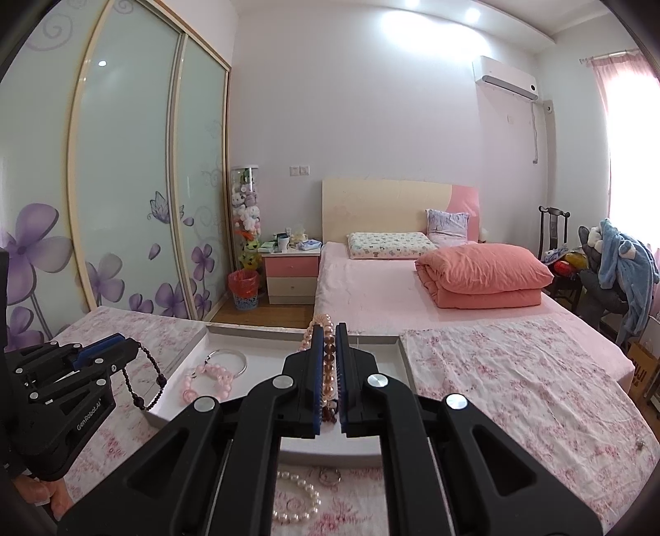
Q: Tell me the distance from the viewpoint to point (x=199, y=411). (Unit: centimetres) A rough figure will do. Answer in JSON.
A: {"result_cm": 6}
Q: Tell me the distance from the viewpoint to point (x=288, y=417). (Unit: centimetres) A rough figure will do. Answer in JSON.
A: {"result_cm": 7}
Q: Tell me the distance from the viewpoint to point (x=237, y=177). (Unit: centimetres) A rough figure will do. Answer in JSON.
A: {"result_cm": 201}
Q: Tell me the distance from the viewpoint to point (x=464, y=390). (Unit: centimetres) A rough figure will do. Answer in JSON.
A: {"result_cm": 29}
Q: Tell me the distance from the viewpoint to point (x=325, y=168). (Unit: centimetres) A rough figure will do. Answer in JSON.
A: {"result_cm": 212}
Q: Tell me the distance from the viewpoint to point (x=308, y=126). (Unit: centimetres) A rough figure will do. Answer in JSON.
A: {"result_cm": 200}
